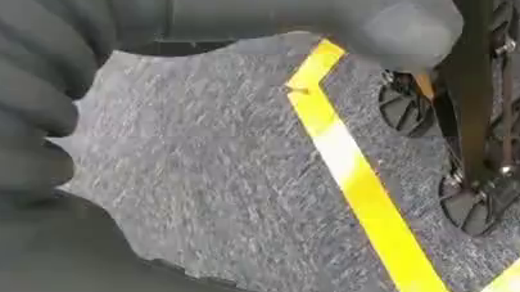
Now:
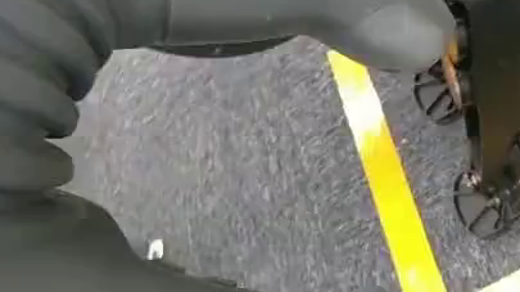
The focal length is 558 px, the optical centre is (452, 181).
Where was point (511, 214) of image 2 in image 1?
[500, 205]
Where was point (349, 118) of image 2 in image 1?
[322, 153]
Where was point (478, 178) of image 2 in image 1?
[461, 175]
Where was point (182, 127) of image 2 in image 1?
[155, 200]
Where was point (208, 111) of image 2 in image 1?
[179, 178]
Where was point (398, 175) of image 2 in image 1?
[381, 196]
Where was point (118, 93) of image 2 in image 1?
[83, 181]
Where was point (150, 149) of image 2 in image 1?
[125, 229]
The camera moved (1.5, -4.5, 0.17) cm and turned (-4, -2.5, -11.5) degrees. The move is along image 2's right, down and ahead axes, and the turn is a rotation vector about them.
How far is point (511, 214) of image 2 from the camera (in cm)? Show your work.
Match in image 1: (500, 205)
Lens distortion: small
Without the rotation = (500, 205) rotated by (4, 2.5, 11.5) degrees = (523, 178)
Parallax in y = 178 - 214 = -36 px
Pixels from centre = 178 - 181 = -3 px
Depth = (focal length · move down - pixels from centre · move ahead) / parallax = (558 · (-4.5) - (-3) · 0.17) / (-36) = (-2511 - (-0.51)) / (-36) = -2510.49 / (-36) = 69.7 cm
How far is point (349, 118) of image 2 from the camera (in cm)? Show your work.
Match in image 1: (322, 153)
Lens distortion: small
Without the rotation = (322, 153) rotated by (4, 2.5, 11.5) degrees = (358, 91)
Parallax in y = 91 - 118 = -27 px
Pixels from centre = 91 - 181 = -90 px
Depth = (focal length · move down - pixels from centre · move ahead) / parallax = (558 · (-4.5) - (-90) · 0.17) / (-27) = (-2511 - (-15.3)) / (-27) = -2495.7 / (-27) = 92.4 cm
